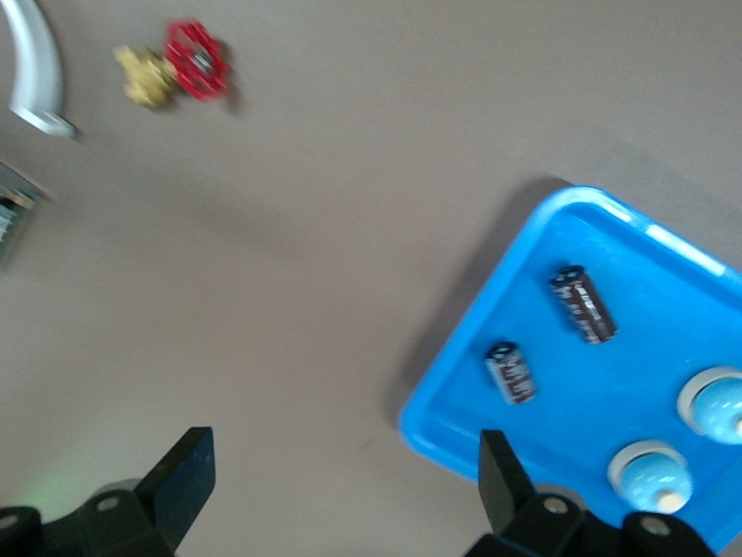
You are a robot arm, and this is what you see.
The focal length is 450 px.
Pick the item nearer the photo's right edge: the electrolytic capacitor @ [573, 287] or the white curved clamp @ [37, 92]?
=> The electrolytic capacitor
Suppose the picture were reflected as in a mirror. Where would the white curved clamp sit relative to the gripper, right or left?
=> Right
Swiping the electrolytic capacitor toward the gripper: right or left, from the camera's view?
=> Left
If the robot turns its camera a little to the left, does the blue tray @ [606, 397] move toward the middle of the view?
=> No
